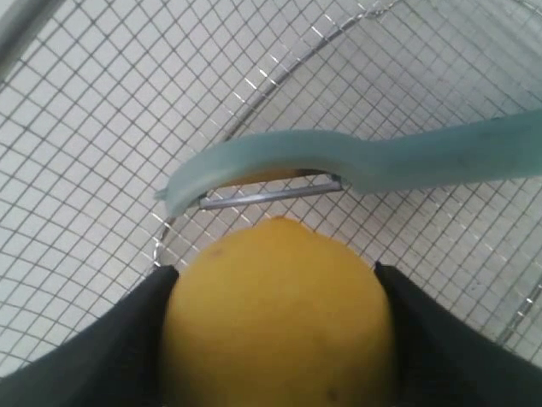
How far does the lemon at (276,314) lie from the point of view of this shot, in cm? approximately 8.4 cm
ok so pixel (438,345) and pixel (478,120), which one is further away from the camera in this shot pixel (478,120)
Say whether pixel (474,63) is located less than 40 cm from the camera that shot this. Yes or no? yes
How far into the scene is pixel (197,150), counting from the camera, in cm? approximately 14.7 cm
Could you check if pixel (524,220) is closer to the camera than 37 cm? Yes or no? yes
the depth at pixel (509,138), in cm? approximately 14.0 cm
